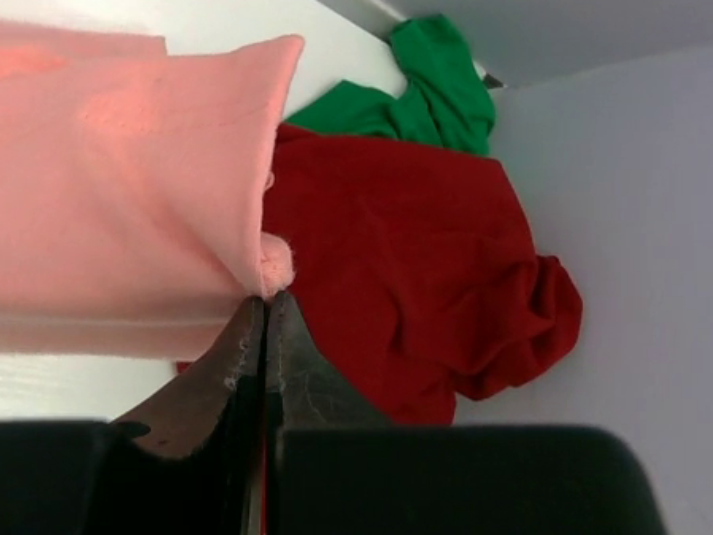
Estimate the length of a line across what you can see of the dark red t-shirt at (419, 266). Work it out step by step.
Actual size ~ 22.0 cm
Edge pixels: (351, 137), (488, 395)
Size in pixels = sqrt((488 - 351)**2 + (395 - 137)**2) = 292 px
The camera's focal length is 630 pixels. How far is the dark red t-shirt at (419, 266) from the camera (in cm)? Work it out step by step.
Distance from the camera = focal length * actual size / size in pixels = 630 * 22.0 / 292 = 47.5 cm
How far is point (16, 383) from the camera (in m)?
0.336
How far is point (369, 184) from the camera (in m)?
0.435
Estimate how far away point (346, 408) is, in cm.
8.1
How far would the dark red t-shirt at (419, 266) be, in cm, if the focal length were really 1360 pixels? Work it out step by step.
Distance from the camera = focal length * actual size / size in pixels = 1360 * 22.0 / 292 = 102.5 cm
